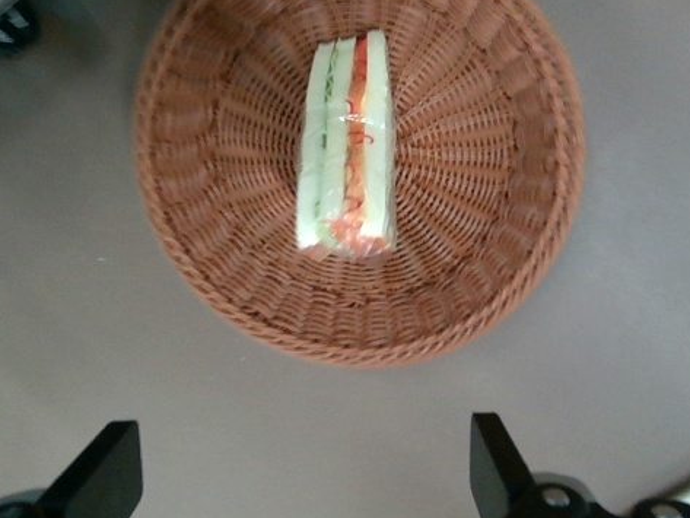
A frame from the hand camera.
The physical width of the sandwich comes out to 5.5 cm.
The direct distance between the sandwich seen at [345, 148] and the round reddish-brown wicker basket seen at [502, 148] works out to 12.9 cm.
